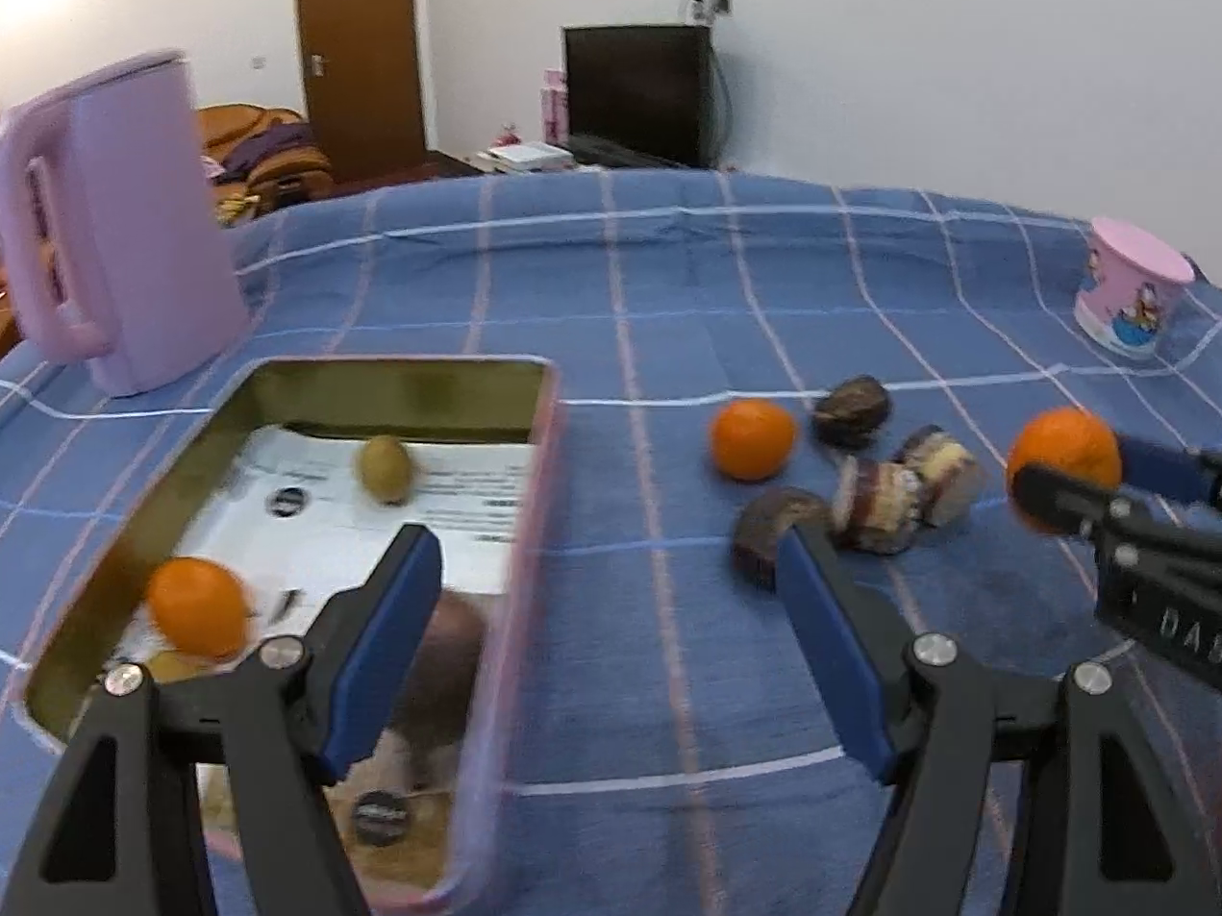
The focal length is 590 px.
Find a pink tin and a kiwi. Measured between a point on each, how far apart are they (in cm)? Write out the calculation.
Pink tin: pixel (533, 523), depth ≈ 17.4 cm
Kiwi: pixel (386, 467), depth ≈ 22.1 cm
Difference in the image plane ≈ 6.6 cm
Depth difference = 22.1 - 17.4 = 4.7 cm
Distance = √(difference in the image plane² + depth difference²) = √(6.6² + 4.7²) = 8.1 cm
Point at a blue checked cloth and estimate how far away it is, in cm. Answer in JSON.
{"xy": [720, 273], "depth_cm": 39.1}
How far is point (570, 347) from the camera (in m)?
0.333
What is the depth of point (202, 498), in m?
0.202
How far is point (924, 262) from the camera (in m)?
0.396
